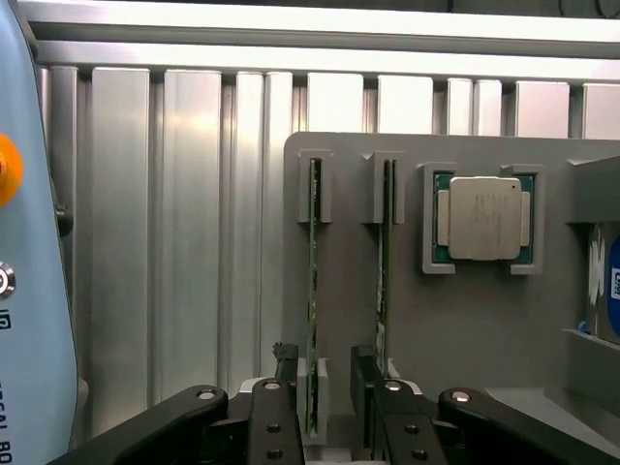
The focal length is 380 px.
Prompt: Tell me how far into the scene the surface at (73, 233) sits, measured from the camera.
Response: around 20.9 centimetres

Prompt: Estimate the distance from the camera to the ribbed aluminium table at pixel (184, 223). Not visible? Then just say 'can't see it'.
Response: around 21.2 centimetres

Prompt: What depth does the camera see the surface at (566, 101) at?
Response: around 21.8 centimetres

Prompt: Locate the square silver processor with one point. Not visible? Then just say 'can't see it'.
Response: (481, 217)

